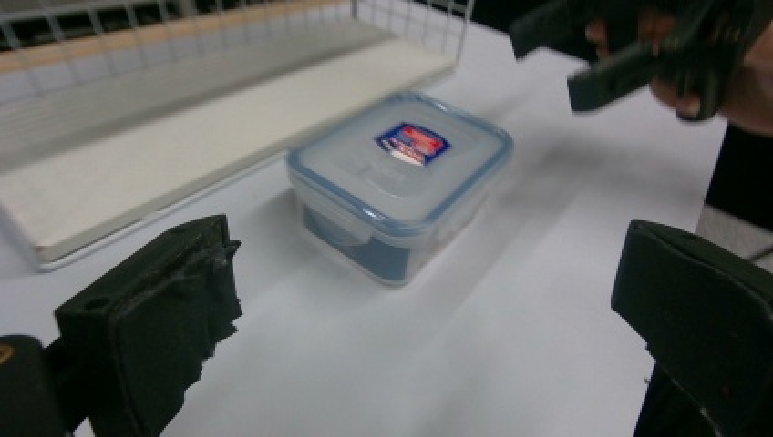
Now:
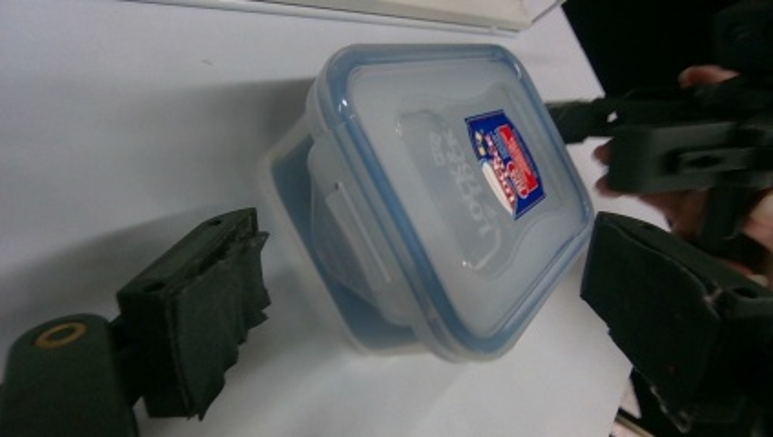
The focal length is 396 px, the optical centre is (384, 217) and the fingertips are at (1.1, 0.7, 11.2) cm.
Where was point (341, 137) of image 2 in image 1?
[304, 179]
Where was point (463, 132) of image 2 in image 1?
[373, 144]
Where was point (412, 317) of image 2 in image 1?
[369, 231]
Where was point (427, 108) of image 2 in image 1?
[348, 146]
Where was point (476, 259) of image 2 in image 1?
[401, 192]
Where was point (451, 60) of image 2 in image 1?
[358, 115]
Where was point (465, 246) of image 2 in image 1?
[391, 189]
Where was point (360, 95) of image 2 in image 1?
[306, 160]
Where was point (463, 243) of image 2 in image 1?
[389, 188]
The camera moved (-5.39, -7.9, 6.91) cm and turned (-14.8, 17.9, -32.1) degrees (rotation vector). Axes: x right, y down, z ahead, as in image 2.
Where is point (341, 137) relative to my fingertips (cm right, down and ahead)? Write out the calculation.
In image 1: (304, 179)
Lens distortion: small
Corrected for the turn = (304, 179) rotated by (14.8, -17.9, 32.1) degrees = (229, -19)
Shift in y = -19 - 137 = -156 px
Pixels from centre = -19 - 217 = -236 px
Depth = (focal length · move down - pixels from centre · move ahead) / shift = (396 · (-7.9) - (-236) · 6.91) / (-156) = (-3128.4 - (-1630.76)) / (-156) = -1497.64 / (-156) = 9.6 cm
Right of the camera = (x - centre x) · depth / focal length = (341 - 384) · 9.6 / 396 = -1.0 cm
Down from the camera = (y - centre y) · depth / focal length = (137 - 217) · 9.6 / 396 = -1.9 cm
Offset = (right, down, depth) - fingertips = (-1.0, -1.9, 9.6) - (1.1, 0.7, 11.2) = (-2.1, -2.6, -1.6) cm
Would the fingertips close on that exact spot? no
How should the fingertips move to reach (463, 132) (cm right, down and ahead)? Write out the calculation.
In image 1: (373, 144)
Lens distortion: small
Corrected for the turn = (373, 144) rotated by (14.8, -17.9, 32.1) degrees = (322, -1)
Shift in x = 322 - 463 = -141 px
Pixels from centre = 322 - 384 = -62 px
Depth = (focal length · move right - pixels from centre · move ahead) / shift = (396 · (-5.39) - (-62) · 6.91) / (-141) = (-2134.44 - (-428.42)) / (-141) = -1706.02 / (-141) = 12.1 cm
Right of the camera = (x - centre x) · depth / focal length = (463 - 384) · 12.1 / 396 = 2.4 cm
Down from the camera = (y - centre y) · depth / focal length = (132 - 217) · 12.1 / 396 = -2.6 cm
Offset = (right, down, depth) - fingertips = (2.4, -2.6, 12.1) - (1.1, 0.7, 11.2) = (1.3, -3.3, 0.9) cm
Would the fingertips close on that exact spot? no
